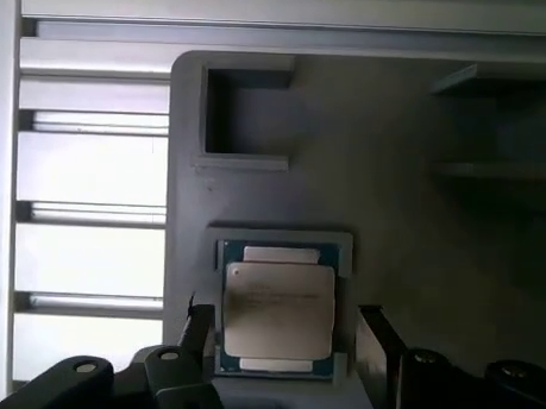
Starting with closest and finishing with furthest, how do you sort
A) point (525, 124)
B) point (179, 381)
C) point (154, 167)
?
point (179, 381) → point (525, 124) → point (154, 167)

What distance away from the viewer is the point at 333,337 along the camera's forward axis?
0.633 ft

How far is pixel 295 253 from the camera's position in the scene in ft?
0.604

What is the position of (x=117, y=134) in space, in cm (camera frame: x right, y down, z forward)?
(-6.7, -3.0, 19.7)

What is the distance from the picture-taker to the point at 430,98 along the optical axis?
19.3cm

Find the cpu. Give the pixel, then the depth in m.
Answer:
(278,309), 0.183 m

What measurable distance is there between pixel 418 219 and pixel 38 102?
167 mm

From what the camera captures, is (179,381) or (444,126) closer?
(179,381)

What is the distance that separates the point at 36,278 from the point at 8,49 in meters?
0.100

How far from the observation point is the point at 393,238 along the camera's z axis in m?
0.197

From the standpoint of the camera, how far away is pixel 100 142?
0.196m

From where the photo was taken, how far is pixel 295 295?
18.3cm

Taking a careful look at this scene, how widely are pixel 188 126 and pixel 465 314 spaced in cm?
13.9

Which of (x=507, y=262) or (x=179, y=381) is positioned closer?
(x=179, y=381)

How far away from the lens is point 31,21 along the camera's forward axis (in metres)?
0.192

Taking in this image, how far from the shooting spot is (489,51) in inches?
7.86

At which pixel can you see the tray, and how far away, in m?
(405, 243), 0.198 m

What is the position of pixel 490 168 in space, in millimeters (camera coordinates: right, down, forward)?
(72, -12, 158)

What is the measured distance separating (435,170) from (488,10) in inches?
2.87
